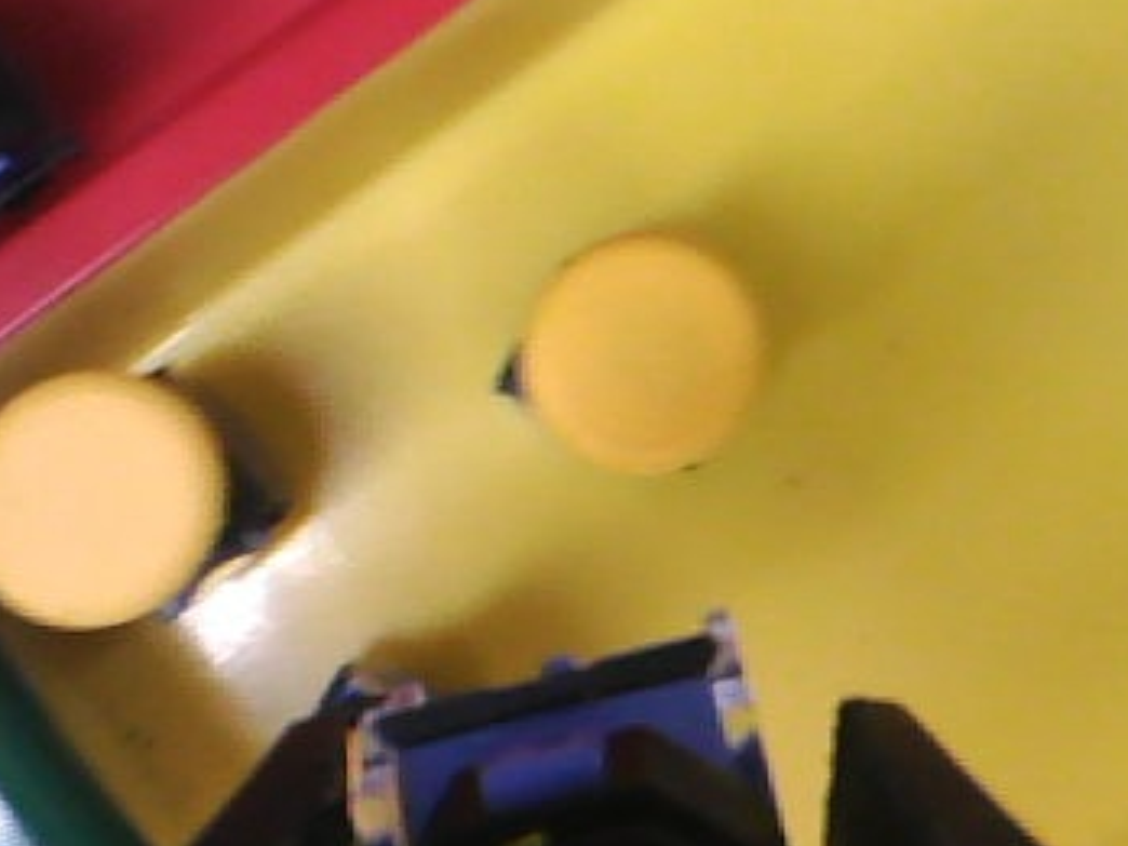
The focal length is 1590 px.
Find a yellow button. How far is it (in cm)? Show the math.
Location: (92, 484)
Edges: (90, 374), (90, 627)
Apparent size = 627 - 374 = 253 px
Physical size ~ 3.8 cm
Depth = focal length * physical size / apparent size = 1590 * 3.8 / 253 = 23.9 cm
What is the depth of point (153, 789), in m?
0.31
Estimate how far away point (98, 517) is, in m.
0.24
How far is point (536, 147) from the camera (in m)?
0.33
